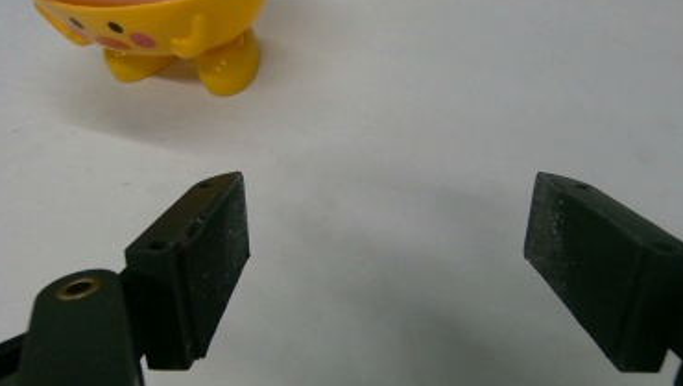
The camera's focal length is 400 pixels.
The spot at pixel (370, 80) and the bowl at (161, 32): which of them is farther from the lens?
spot at pixel (370, 80)

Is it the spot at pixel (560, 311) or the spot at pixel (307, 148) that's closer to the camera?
spot at pixel (560, 311)

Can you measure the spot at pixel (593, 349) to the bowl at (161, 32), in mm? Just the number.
191

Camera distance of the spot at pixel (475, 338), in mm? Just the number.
126

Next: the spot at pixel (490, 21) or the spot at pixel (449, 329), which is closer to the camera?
spot at pixel (449, 329)

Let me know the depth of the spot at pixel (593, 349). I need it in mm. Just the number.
119

